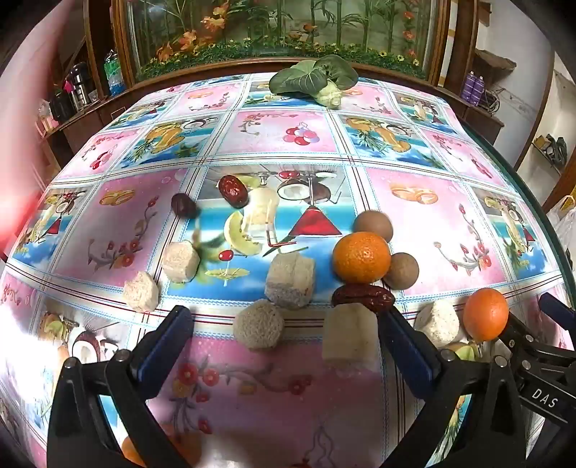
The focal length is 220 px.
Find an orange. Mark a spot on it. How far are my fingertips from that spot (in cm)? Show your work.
Where the fingertips would meet: at (285, 301), depth ≈ 13.1 cm
Orange: at (361, 256), depth ≈ 10.4 cm
Ahead = object depth - fingertip depth = 10.4 - 13.1 = -2.7 cm
Right of the fingertips ≈ 3.7 cm
Down from the fingertips ≈ -2.8 cm
Distance = √(ahead² + right² + down²) = √((-2.7)² + 3.7² + (-2.8)²) = 5.4 cm
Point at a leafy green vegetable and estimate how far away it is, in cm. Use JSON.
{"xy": [317, 77], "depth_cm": 26.3}
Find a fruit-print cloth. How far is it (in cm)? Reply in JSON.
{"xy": [281, 140], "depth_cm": 22.1}
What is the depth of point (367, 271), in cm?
10.4
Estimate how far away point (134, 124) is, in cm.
29.2
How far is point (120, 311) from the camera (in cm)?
10.8
